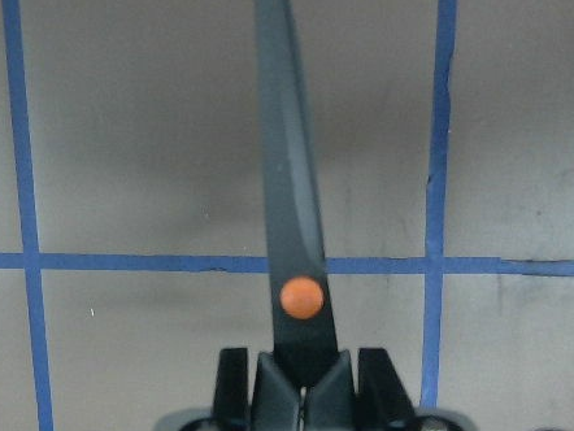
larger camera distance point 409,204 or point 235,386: point 409,204
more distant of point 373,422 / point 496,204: point 496,204
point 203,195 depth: 348 millimeters
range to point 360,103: 341 millimeters
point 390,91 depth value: 340 millimeters
